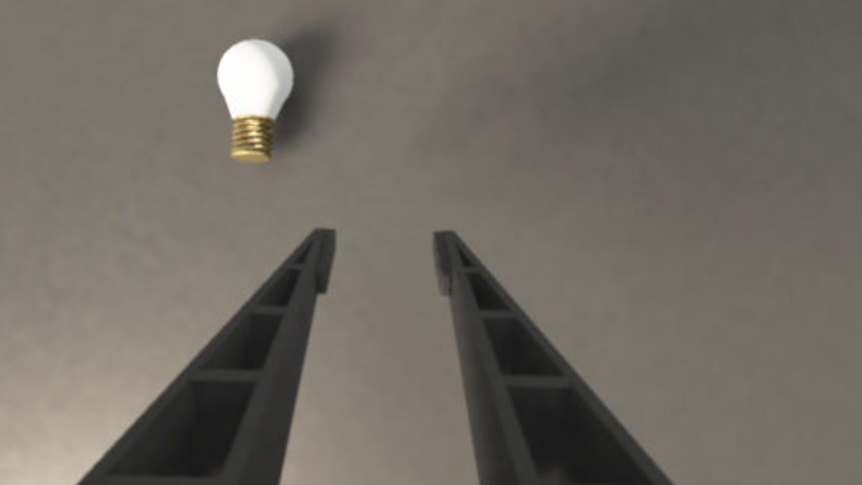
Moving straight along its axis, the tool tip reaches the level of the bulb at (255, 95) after 3.5 cm.
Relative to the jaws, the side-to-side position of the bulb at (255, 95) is 3.8 cm to the left.
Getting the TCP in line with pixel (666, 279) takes 8.3 cm to the right and 2.3 cm down.
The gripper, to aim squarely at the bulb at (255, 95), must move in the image up.
